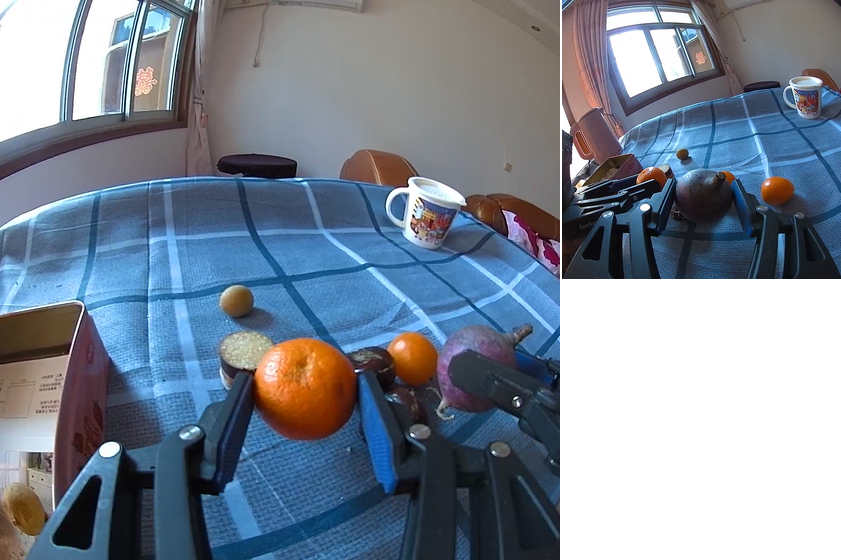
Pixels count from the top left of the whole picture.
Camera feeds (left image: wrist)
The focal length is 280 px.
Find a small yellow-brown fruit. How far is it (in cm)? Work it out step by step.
Position in the image: (236, 301)
Edge pixels: (218, 301), (253, 301)
Apparent span = 253 − 218 = 35 px
True span ≈ 2.8 cm
Distance from the camera = focal length × true span / apparent span = 280 × 2.8 / 35 = 22.4 cm
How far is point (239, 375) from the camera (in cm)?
11.3
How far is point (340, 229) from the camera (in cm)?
40.6
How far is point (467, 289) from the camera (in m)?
0.333
